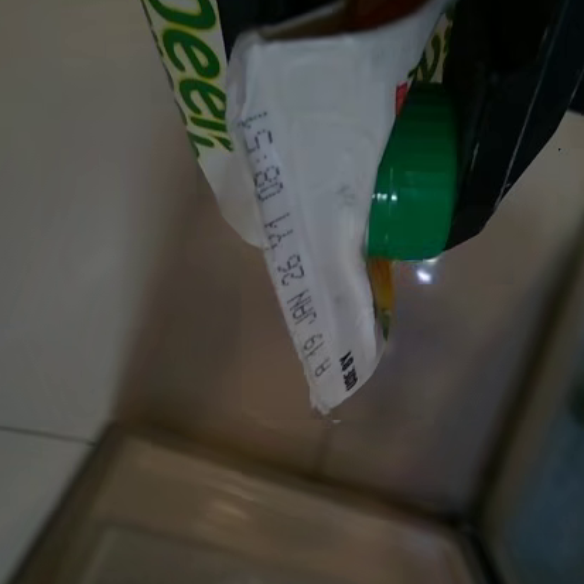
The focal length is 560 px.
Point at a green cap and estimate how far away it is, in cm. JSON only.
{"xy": [412, 207], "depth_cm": 7.4}
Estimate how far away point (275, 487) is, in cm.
78.7
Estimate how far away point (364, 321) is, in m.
0.08
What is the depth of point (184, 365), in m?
0.78
